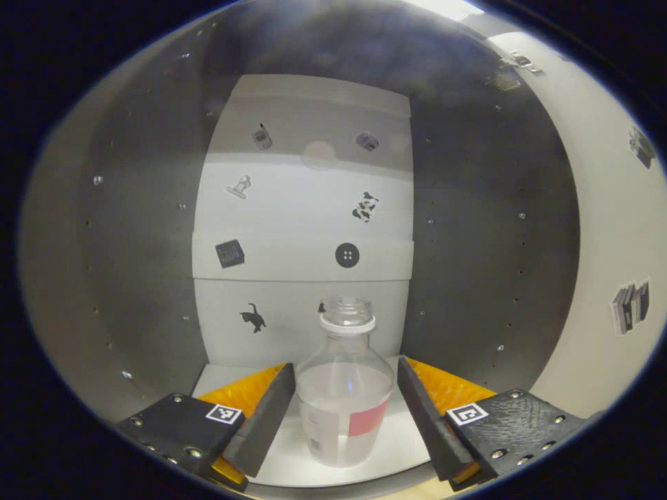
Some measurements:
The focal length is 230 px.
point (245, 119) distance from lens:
30.7cm
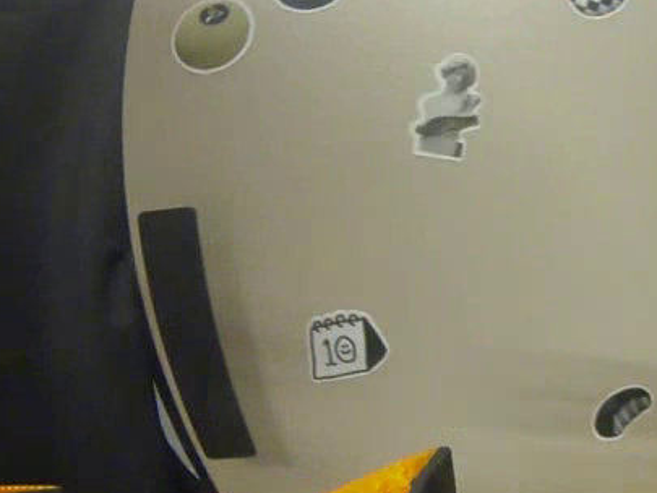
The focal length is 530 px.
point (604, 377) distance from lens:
27.2cm
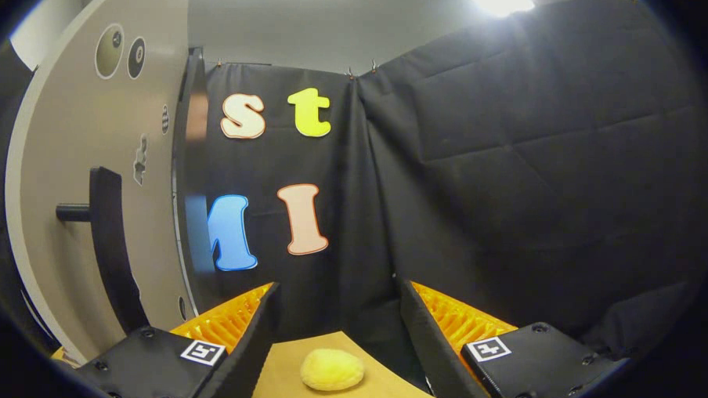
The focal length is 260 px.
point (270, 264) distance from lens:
84.1cm
